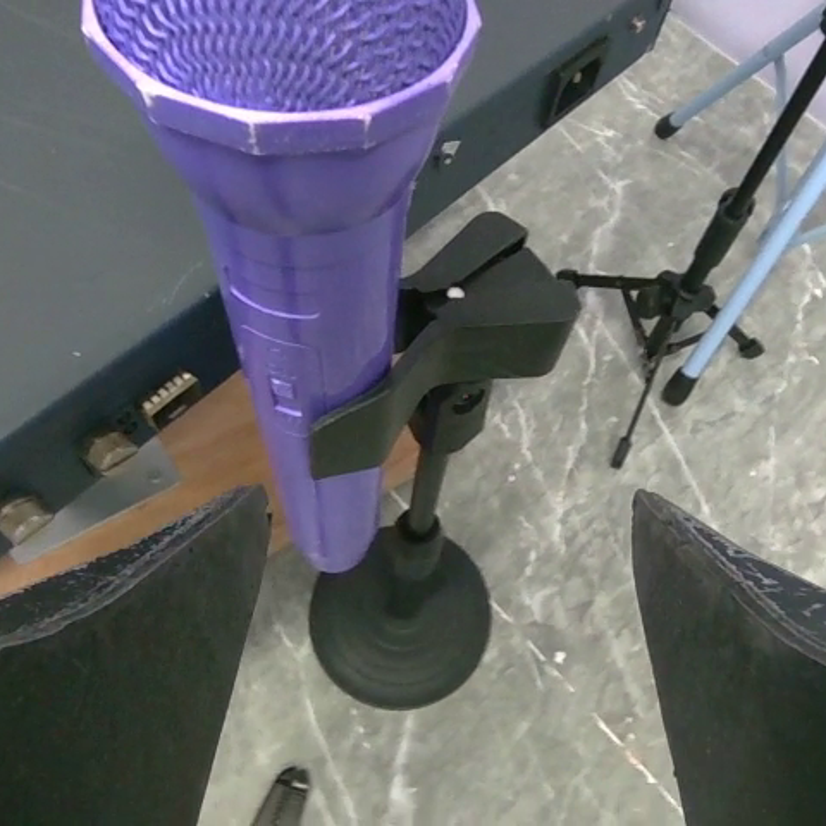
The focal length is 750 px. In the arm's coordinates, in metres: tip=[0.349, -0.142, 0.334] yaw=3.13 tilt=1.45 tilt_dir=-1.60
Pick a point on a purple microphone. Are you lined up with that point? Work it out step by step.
Purple microphone: at (293, 150)
Where the gripper would land if lowered straight down: (397, 748)
Offset right in the image ≈ -0.026 m
Offset up in the image ≈ 0.012 m
Image right, in the arm's axes = (cos(yaw), sin(yaw)) = (cos(3.13), sin(3.13)) = (-1.000, 0.012)
Image up, in the arm's axes = (-sin(yaw), cos(yaw)) = (-0.012, -1.000)
Move = offset right · image right + offset up · image up = -0.026 · (-1.000, 0.012) + 0.012 · (-0.012, -1.000) = (0.026, -0.012) m
Goal = tip + move = (0.349, -0.142) + (0.026, -0.012) = (0.375, -0.154) m
Length of the move = √(0.026² + (-0.012)²) = 0.029 m
Lined up (within 0.02 m)? 0.029 ≥ 0.02, so no
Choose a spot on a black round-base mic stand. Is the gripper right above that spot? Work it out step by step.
Black round-base mic stand: at (486, 308)
Where the gripper would land if lowered straight down: (397, 748)
Offset right in the image ≈ 0.008 m
Offset up in the image ≈ 0.055 m
Image right, in the arm's axes = (cos(yaw), sin(yaw)) = (cos(3.13), sin(3.13)) = (-1.000, 0.012)
Image up, in the arm's axes = (-sin(yaw), cos(yaw)) = (-0.012, -1.000)
Move = offset right · image right + offset up · image up = 0.008 · (-1.000, 0.012) + 0.055 · (-0.012, -1.000) = (-0.009, -0.055) m
Goal = tip + move = (0.349, -0.142) + (-0.009, -0.055) = (0.340, -0.197) m
Length of the move = √((-0.009)² + (-0.055)²) = 0.056 m
Lined up (within 0.02 m)? 0.056 ≥ 0.02, so no
